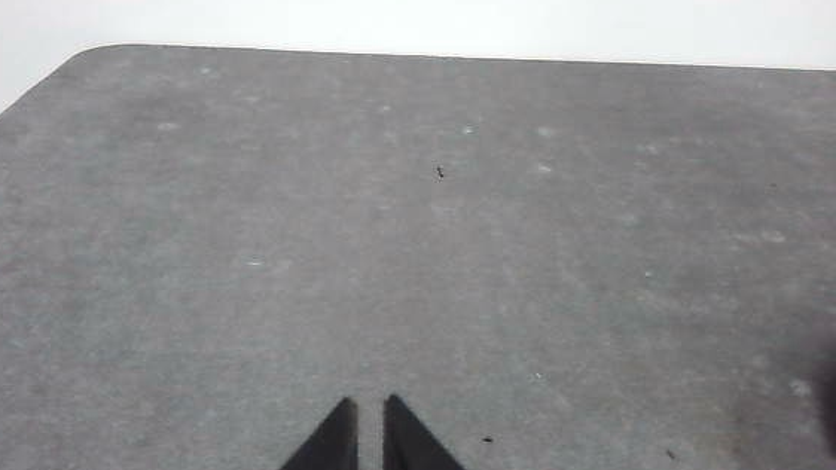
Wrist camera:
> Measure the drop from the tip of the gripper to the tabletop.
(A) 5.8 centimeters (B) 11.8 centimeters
B
